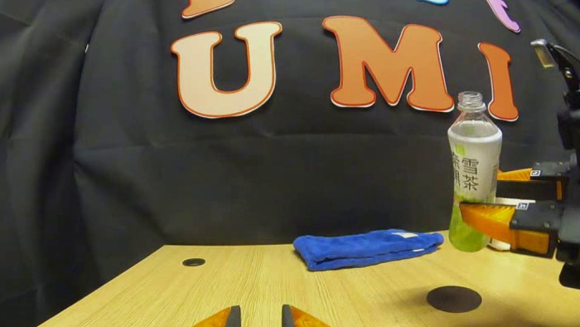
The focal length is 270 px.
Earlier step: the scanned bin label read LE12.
1. Between the folded blue towel @ (361,249) and the spot at pixel (335,164), how far is it? Answer in centimetres. Roughly is fine.
26
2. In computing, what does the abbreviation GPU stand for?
Graphics processing unit
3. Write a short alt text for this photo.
A robot gripper holds a bottle above a wooden table with a folded cloth on it.
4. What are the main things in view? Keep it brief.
Bottle, cloth, table, robot grippers, cut-out letters, dark backdrop
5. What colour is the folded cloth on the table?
Blue
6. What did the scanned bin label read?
LE12
